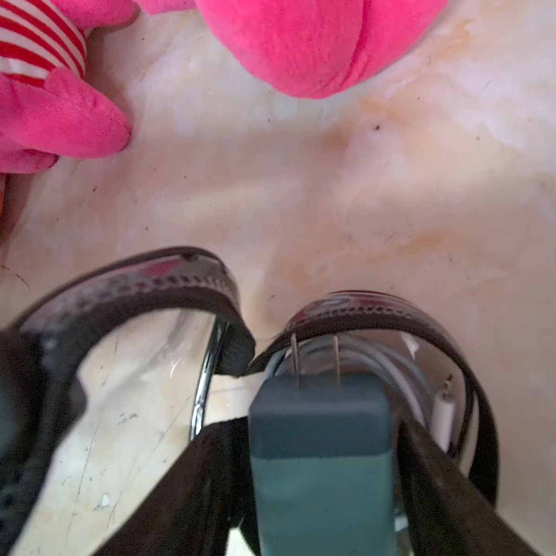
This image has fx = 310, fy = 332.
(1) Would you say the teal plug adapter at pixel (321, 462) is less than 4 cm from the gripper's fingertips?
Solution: yes
